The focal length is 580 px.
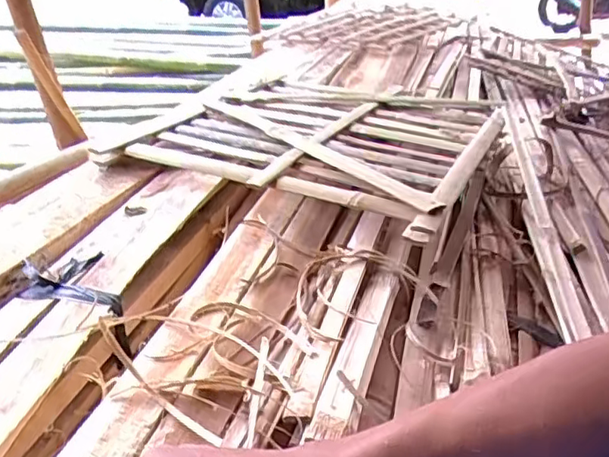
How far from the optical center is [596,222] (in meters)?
0.83

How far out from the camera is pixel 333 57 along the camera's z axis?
56.92 inches

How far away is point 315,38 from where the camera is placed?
1501 millimetres

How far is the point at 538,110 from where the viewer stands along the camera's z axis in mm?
1166

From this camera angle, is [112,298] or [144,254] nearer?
[112,298]

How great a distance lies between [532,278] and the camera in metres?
0.71

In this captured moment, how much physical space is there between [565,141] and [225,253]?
67.8 cm

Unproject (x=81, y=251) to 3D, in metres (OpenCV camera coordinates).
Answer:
(-0.252, 0.026, 0.660)

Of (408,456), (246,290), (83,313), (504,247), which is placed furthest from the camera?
(504,247)

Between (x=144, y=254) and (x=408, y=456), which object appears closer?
(x=408, y=456)

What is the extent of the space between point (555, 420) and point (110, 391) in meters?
0.35

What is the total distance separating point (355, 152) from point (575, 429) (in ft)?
1.91

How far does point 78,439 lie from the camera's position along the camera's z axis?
451mm

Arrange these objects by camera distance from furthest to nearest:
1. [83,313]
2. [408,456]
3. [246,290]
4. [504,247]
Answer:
[504,247]
[246,290]
[83,313]
[408,456]

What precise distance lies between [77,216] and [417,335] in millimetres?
424

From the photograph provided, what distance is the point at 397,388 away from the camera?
0.54 metres

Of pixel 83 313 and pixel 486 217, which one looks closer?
pixel 83 313

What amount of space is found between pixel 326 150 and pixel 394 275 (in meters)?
0.23

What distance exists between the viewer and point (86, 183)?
775 millimetres

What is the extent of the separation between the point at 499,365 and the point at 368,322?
13.3cm

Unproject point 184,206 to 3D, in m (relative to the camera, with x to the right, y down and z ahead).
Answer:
(-0.149, -0.027, 0.728)

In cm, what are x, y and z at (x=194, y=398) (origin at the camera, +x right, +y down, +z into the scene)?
(-9.2, 14.1, 48.5)

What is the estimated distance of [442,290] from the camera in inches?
24.64
